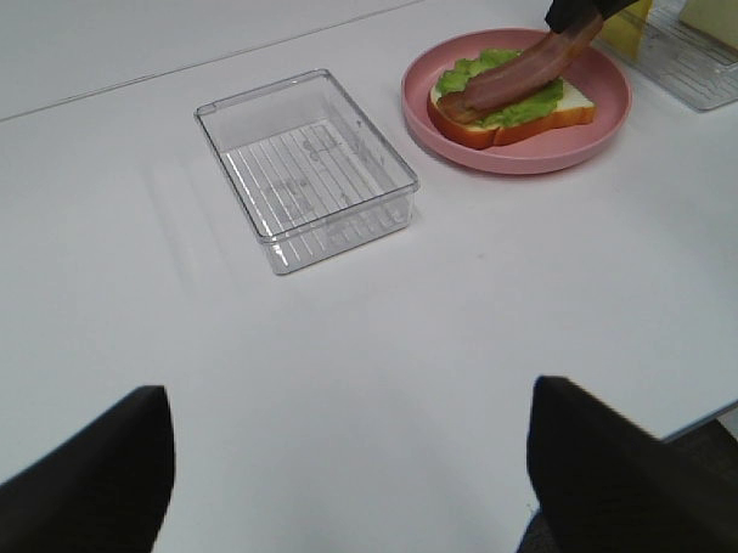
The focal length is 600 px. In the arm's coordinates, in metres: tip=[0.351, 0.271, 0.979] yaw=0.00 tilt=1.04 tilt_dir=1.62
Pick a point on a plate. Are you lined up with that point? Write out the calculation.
Plate: at (519, 159)
Spot straight below the gripper: below the image
Offset right in the image ≈ 0.134 m
Offset up in the image ≈ 0.336 m
Image right, in the arm's axes = (cos(yaw), sin(yaw)) = (cos(0.00), sin(0.00)) = (1.000, 0.000)
Image up, in the arm's axes = (-sin(yaw), cos(yaw)) = (0.000, 1.000)
Move = offset right * image right + offset up * image up = 0.134 * (1.000, 0.000) + 0.336 * (0.000, 1.000) = (0.134, 0.336) m
New position = tip + move = (0.351, 0.271) + (0.134, 0.336) = (0.485, 0.607) m
Length of the move = sqrt(0.134^2 + 0.336^2) = 0.362 m
Lined up (within 0.02 m)? 0.362 >= 0.02, so no
